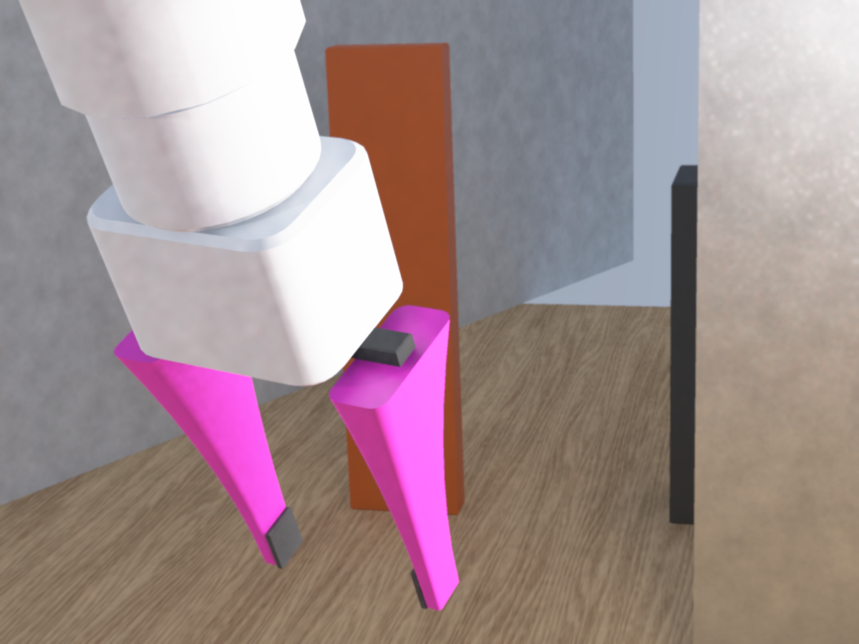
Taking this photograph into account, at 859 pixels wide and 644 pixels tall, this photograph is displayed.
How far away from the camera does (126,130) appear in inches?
14.90

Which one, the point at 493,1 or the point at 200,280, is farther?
the point at 493,1

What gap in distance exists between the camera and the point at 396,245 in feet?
9.191

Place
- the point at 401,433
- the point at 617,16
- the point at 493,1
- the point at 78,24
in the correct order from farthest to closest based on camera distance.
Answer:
1. the point at 617,16
2. the point at 493,1
3. the point at 401,433
4. the point at 78,24

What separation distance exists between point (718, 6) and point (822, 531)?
763 mm

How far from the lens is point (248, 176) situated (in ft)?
1.271

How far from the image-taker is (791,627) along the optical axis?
2163 mm

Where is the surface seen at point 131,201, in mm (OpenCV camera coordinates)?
(-81, -33, 398)

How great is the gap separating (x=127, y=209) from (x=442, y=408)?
11.7 cm

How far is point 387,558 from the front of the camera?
8.983ft

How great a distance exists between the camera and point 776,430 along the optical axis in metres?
2.090

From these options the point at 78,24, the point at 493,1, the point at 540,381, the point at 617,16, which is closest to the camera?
the point at 78,24

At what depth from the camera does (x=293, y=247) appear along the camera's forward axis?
390 mm

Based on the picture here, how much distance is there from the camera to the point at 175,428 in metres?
3.441

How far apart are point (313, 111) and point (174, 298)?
10.840 feet

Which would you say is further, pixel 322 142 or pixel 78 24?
pixel 322 142

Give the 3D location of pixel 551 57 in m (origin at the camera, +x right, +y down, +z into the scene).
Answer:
(0.374, -0.811, 4.485)

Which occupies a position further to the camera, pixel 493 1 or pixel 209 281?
pixel 493 1

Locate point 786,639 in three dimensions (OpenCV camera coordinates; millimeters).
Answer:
(529, 471, 2170)

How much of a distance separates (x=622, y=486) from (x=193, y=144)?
8.951 ft

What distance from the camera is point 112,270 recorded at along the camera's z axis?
42.4 centimetres

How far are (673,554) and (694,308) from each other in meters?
0.457

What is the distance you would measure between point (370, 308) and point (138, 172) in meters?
0.080
